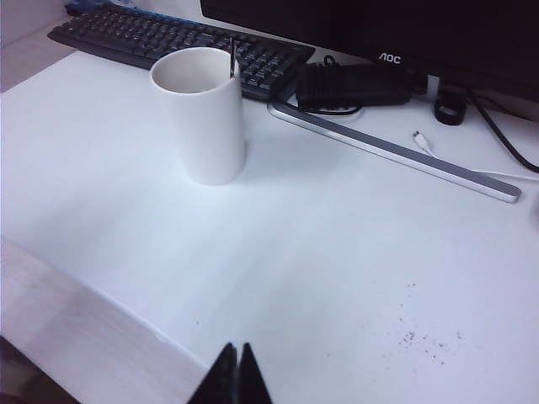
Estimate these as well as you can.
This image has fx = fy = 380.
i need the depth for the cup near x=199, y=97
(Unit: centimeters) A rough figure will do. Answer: About 34 cm.
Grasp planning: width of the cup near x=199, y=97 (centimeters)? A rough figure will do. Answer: The cup near x=199, y=97: about 7 cm.
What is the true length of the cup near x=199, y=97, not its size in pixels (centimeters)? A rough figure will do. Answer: around 14 cm
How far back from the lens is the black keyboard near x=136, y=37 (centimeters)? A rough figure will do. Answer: Somewhere near 62 cm.
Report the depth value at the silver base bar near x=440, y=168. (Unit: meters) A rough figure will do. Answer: That's 0.42 m.
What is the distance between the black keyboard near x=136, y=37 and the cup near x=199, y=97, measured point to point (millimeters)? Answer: I'd say 358 mm.
